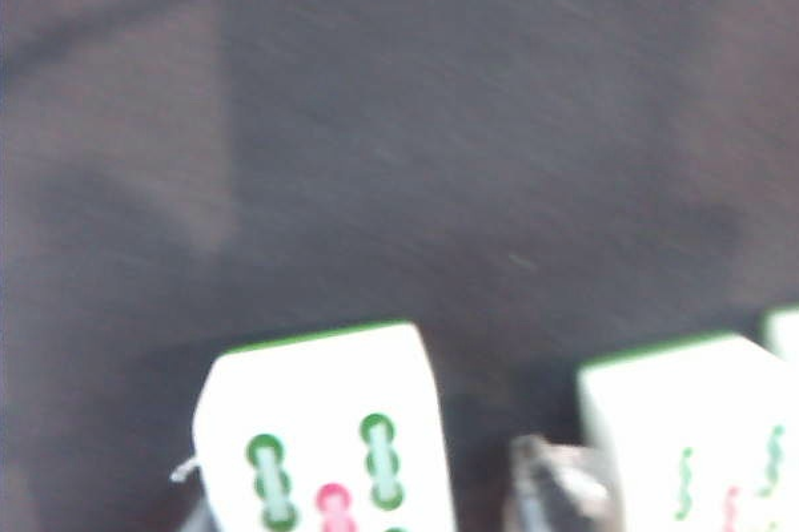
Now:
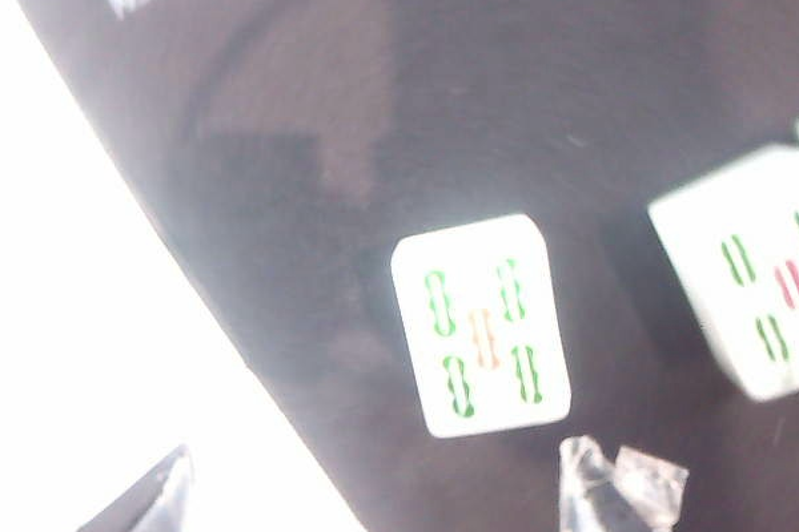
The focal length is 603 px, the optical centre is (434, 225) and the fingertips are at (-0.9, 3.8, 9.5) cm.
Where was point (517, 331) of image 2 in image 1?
[390, 521]
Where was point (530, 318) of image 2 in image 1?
[410, 505]
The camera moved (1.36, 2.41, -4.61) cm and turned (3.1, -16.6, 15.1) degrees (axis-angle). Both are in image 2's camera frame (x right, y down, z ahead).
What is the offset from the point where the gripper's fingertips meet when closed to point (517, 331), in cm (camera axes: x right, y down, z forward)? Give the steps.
In image 1: (390, 521)
Lens distortion: small
Corrected for the turn = (390, 521) rotated by (-3.1, 16.6, -15.1) degrees = (656, 553)
Shift in y = 553 − 331 = 222 px
Pixels from centre = 553 − 225 = 328 px
Depth = (focal length × move down − pixels from centre × move ahead) ÷ shift = (603 × 2.41 − 328 × (-4.61)) ÷ 222 = (1453.23 − (-1512.08)) ÷ 222 = 2965.31 ÷ 222 = 13.4 cm
Right of the camera = (x − centre x) × depth ÷ focal length = (517 − 434) × 13.4 ÷ 603 = 1.8 cm
Down from the camera = (y − centre y) × depth ÷ focal length = (331 − 225) × 13.4 ÷ 603 = 2.4 cm
Offset = (right, down, depth) − fingertips = (1.8, 2.4, 13.4) − (-0.9, 3.8, 9.5) = (2.7, -1.4, 3.9) cm
Between the fingers? no
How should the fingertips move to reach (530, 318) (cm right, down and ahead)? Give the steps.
In image 1: (410, 505)
Lens distortion: small
Corrected for the turn = (410, 505) rotated by (-3.1, 16.6, -15.1) degrees = (674, 533)
Shift in y = 533 − 318 = 215 px
Pixels from centre = 533 − 225 = 308 px
Depth = (focal length × move down − pixels from centre × move ahead) ÷ shift = (603 × 2.41 − 308 × (-4.61)) ÷ 215 = (1453.23 − (-1419.88)) ÷ 215 = 2873.11 ÷ 215 = 13.4 cm
Right of the camera = (x − centre x) × depth ÷ focal length = (530 − 434) × 13.4 ÷ 603 = 2.1 cm
Down from the camera = (y − centre y) × depth ÷ focal length = (318 − 225) × 13.4 ÷ 603 = 2.1 cm
Offset = (right, down, depth) − fingertips = (2.1, 2.1, 13.4) − (-0.9, 3.8, 9.5) = (3.0, -1.7, 3.9) cm
Between the fingers? no
